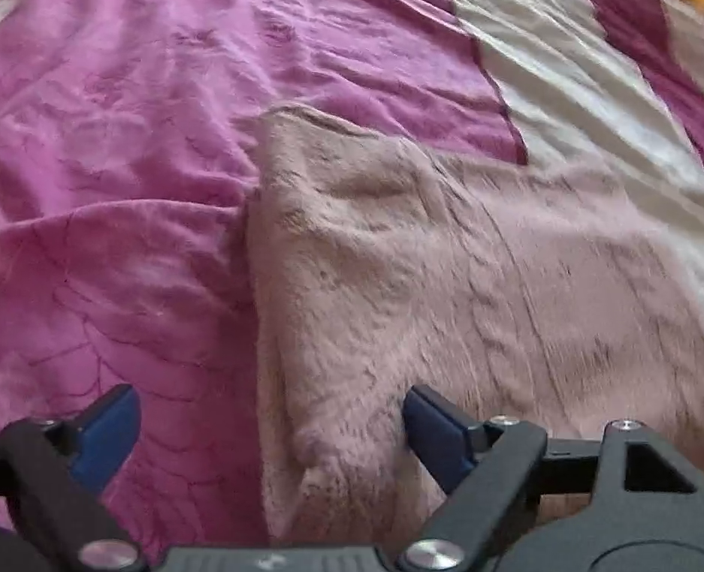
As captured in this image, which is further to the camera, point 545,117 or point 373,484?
point 545,117

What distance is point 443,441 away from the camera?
4.78 inches

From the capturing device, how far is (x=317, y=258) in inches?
7.97

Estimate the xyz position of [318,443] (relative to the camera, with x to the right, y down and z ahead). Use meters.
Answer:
(-0.008, 0.041, 0.143)

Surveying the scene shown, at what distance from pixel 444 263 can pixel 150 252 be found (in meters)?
0.122

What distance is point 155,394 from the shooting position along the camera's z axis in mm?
188

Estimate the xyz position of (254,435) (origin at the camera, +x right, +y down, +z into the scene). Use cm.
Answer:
(-3.4, 5.3, 19.1)

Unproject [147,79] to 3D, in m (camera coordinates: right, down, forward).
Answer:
(-0.127, -0.131, 0.320)

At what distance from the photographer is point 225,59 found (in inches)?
13.92

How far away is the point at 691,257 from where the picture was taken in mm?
385

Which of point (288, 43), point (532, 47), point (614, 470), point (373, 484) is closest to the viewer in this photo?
point (614, 470)

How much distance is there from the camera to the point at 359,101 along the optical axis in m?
0.371

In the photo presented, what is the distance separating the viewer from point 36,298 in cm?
19.6

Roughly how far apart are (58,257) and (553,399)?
0.199 m

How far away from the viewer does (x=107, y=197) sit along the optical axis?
25.0 cm

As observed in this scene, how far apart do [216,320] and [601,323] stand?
0.521ft

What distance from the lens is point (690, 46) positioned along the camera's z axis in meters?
0.798

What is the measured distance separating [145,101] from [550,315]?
0.251 m

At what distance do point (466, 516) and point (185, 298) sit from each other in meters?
0.169

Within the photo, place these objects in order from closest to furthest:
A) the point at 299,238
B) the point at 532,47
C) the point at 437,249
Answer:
the point at 299,238
the point at 437,249
the point at 532,47

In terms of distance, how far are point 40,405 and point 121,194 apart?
4.82 inches

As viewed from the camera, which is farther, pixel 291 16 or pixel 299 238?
pixel 291 16
